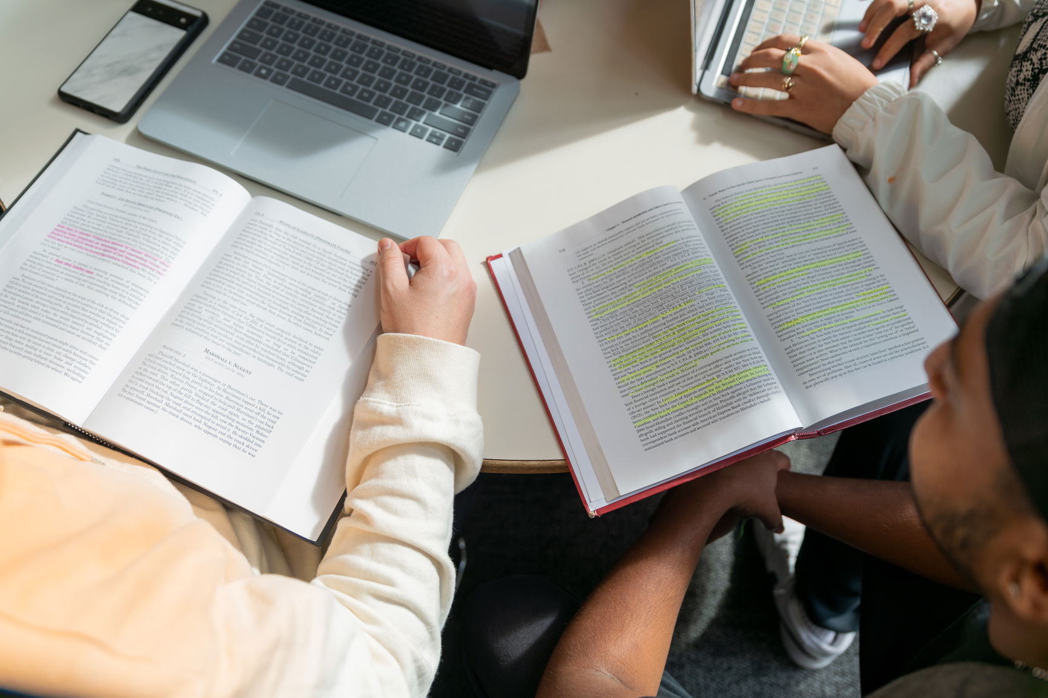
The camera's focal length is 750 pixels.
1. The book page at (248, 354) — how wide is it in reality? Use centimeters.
18.5 cm.
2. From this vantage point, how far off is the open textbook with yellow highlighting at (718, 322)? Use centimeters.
61.0 cm.
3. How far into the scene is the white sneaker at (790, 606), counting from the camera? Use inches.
40.0 in.
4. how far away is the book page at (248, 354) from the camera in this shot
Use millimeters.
596 mm.
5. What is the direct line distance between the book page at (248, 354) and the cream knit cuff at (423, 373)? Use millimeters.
143 mm.
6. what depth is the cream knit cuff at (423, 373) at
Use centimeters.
58.3 cm.
